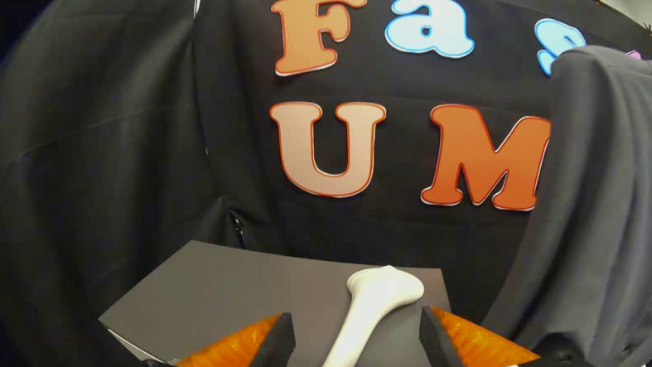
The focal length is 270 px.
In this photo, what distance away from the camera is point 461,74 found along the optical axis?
1.976ft

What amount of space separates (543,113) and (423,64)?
384 mm

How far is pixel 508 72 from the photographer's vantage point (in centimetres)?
54.9

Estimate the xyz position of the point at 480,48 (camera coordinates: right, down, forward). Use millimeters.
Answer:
(410, -447, 558)

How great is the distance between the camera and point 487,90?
590mm

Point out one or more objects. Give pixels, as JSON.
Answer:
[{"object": "grey tabletop", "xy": [217, 295]}, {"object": "grey shirt", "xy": [615, 212]}, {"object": "white steamer", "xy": [362, 324]}]

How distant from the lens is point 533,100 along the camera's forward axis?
0.546 metres

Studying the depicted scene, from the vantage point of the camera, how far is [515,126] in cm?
59.0

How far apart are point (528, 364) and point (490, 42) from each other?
82.3cm

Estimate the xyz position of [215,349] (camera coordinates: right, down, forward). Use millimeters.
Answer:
(-52, 82, 88)

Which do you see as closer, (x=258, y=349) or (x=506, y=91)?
(x=258, y=349)

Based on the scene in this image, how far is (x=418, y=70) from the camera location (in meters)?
0.638

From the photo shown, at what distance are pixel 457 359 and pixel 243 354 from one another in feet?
0.292

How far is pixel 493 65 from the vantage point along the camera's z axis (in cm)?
56.1

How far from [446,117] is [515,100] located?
0.222m

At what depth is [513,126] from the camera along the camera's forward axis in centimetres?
59.2
